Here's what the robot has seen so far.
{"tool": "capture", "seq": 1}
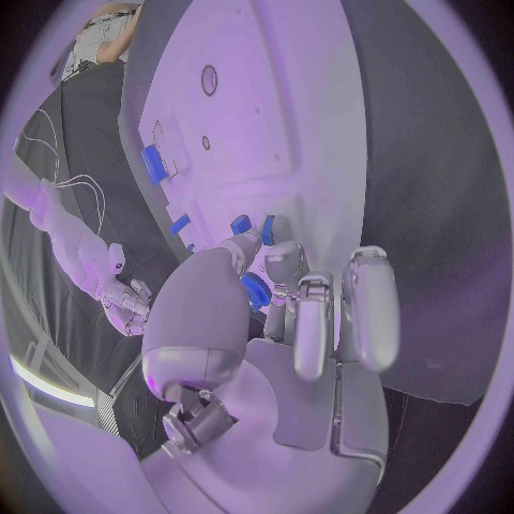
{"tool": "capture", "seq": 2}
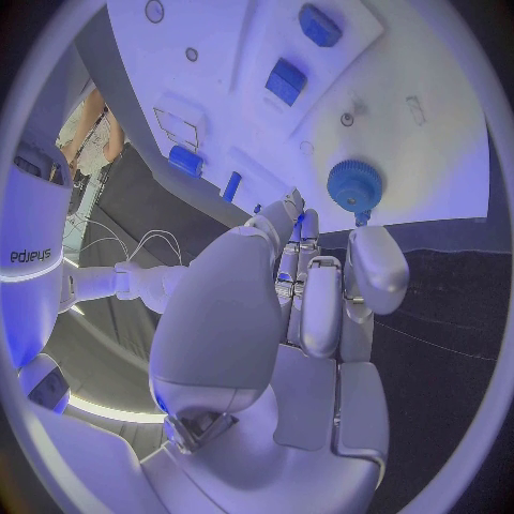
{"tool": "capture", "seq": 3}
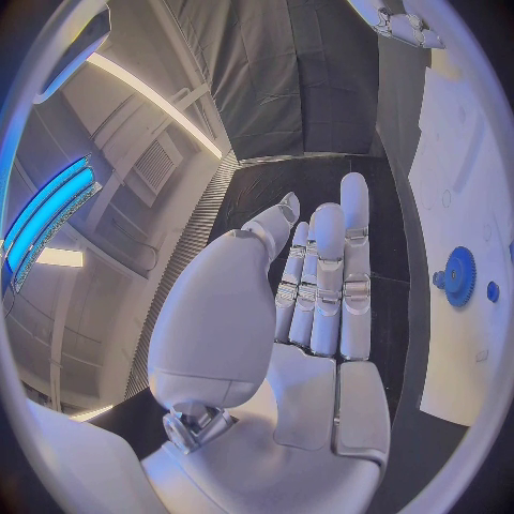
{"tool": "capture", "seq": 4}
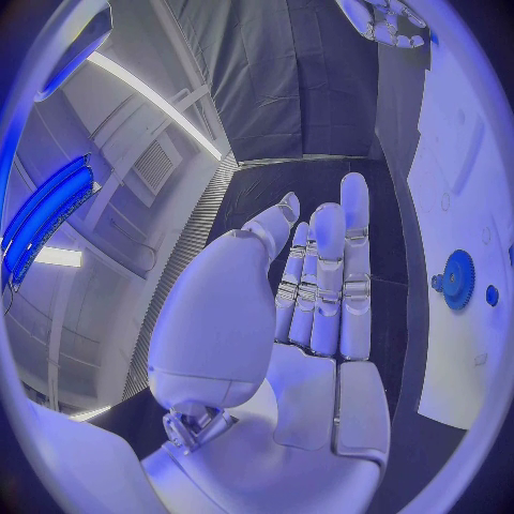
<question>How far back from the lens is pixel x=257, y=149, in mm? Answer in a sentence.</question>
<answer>I'd say 1181 mm.</answer>
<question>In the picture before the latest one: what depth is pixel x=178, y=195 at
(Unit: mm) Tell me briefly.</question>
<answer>Roughly 1490 mm from the viewpoint.</answer>
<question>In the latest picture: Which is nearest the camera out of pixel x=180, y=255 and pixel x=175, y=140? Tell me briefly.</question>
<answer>pixel x=180, y=255</answer>
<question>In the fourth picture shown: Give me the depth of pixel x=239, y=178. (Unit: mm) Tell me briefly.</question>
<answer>Approximately 1260 mm.</answer>
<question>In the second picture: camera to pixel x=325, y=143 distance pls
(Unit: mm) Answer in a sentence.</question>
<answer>The camera is 114 mm from pixel x=325, y=143.</answer>
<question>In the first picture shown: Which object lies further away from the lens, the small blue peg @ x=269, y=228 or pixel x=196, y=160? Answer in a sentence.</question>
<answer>I'd go with pixel x=196, y=160.</answer>
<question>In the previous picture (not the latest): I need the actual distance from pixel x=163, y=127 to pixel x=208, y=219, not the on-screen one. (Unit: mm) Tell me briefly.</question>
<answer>About 969 mm, straight-line.</answer>
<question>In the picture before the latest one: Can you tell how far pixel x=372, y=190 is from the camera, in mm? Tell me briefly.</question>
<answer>Around 764 mm.</answer>
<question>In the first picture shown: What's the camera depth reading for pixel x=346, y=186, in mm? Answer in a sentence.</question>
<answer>Pixel x=346, y=186 sits about 84 mm away.</answer>
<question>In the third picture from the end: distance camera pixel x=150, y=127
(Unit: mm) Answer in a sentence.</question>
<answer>It's 195 mm away.</answer>
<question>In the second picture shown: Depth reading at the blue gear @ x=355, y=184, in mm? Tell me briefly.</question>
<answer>Roughly 117 mm.</answer>
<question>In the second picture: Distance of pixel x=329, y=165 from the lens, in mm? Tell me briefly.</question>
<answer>Roughly 133 mm from the viewpoint.</answer>
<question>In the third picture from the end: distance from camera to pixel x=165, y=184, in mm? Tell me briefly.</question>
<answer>Around 572 mm.</answer>
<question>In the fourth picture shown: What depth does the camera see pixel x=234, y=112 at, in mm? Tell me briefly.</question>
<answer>About 974 mm from the camera.</answer>
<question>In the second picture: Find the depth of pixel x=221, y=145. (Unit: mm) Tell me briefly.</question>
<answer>About 188 mm from the camera.</answer>
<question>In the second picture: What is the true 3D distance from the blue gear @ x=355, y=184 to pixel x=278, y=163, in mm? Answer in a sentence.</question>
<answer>That's roughly 96 mm.</answer>
